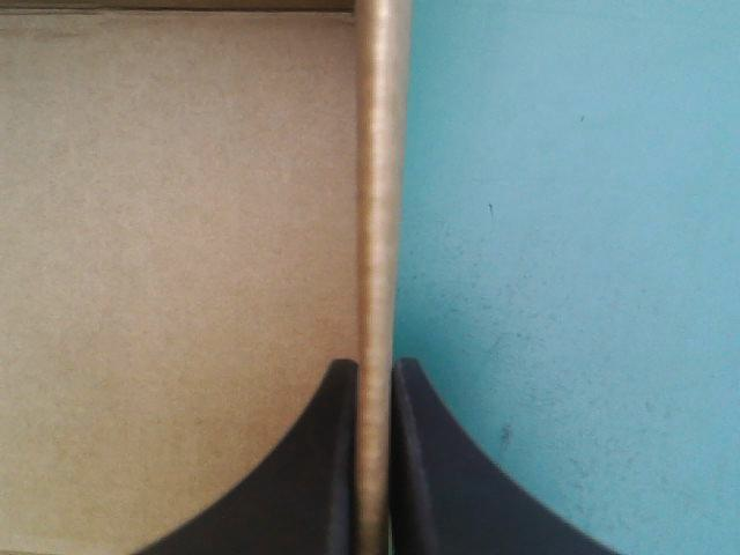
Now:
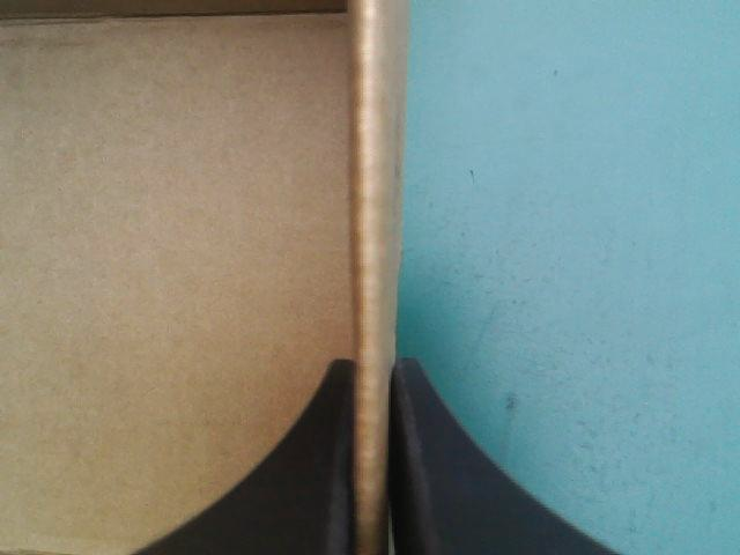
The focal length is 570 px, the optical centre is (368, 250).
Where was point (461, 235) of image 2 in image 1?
[475, 265]
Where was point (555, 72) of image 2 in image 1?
[582, 117]
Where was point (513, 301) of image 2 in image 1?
[519, 334]
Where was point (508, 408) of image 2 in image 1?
[502, 439]
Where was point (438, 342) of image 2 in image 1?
[441, 367]
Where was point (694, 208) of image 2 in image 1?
[706, 262]
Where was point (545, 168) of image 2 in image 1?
[562, 209]
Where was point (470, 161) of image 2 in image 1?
[490, 195]
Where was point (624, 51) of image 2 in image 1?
[652, 103]
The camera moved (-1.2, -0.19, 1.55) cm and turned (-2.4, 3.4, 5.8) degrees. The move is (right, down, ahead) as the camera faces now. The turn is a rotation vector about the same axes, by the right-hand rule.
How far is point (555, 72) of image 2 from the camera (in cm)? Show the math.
Match in image 1: (582, 117)
Lens distortion: small
With the camera's turn undone = (582, 117) rotated by (2.4, -3.4, -5.8) degrees = (531, 75)
Shift in x = 531 - 555 = -24 px
Pixels from centre = 531 - 368 = 163 px
Depth = (focal length * move right - pixels from centre * move ahead) / shift = (570 * (-1.2) - 163 * 1.55) / (-24) = (-684 - 252.65) / (-24) = -936.65 / (-24) = 39.0 cm
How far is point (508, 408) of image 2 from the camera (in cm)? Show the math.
Match in image 1: (502, 439)
Lens distortion: small
With the camera's turn undone = (502, 439) rotated by (2.4, -3.4, -5.8) degrees = (482, 398)
Shift in x = 482 - 508 = -26 px
Pixels from centre = 482 - 368 = 114 px
Depth = (focal length * move right - pixels from centre * move ahead) / shift = (570 * (-1.2) - 114 * 1.55) / (-26) = (-684 - 176.7) / (-26) = -860.7 / (-26) = 33.1 cm
